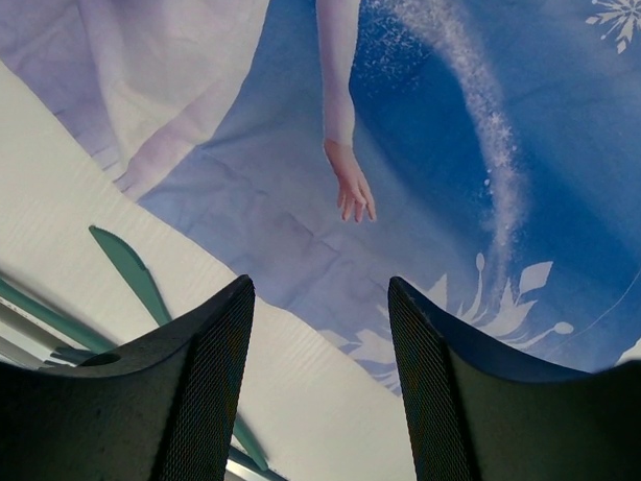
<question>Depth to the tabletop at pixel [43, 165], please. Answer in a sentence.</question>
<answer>From the viewpoint of this photo, the tabletop at pixel [43, 165] is 22.1 cm away.</answer>
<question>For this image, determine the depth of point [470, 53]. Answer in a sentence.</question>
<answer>Point [470, 53] is at a depth of 20.8 cm.</answer>
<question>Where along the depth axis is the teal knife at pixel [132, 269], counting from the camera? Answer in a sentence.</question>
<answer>The distance between the camera and the teal knife at pixel [132, 269] comes out to 23.8 cm.</answer>
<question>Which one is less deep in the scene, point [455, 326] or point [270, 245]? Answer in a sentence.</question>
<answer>The nearer to the camera, of point [455, 326] and point [270, 245], is point [455, 326].</answer>
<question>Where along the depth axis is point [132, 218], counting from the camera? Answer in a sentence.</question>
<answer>In this image, the depth of point [132, 218] is roughly 23.1 cm.</answer>
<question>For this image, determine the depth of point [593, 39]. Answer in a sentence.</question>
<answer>From the lens, point [593, 39] is about 20.6 cm away.</answer>
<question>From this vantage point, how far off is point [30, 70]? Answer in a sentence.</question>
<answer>Measured from the camera, point [30, 70] is 20.8 cm away.</answer>
